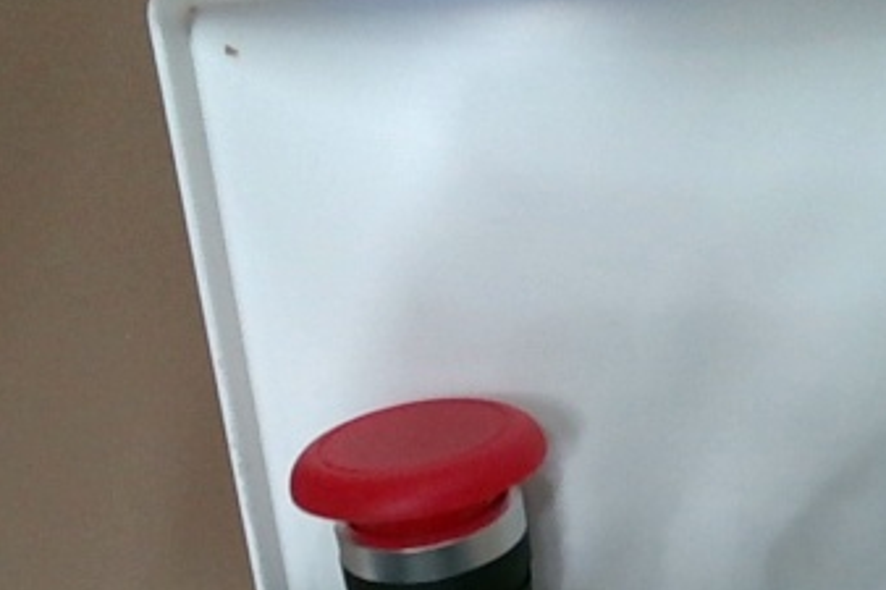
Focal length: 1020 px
Question: how long the red button in real life
In m, please. A rough figure will do. Tell me briefly.
Answer: 0.04 m end to end.

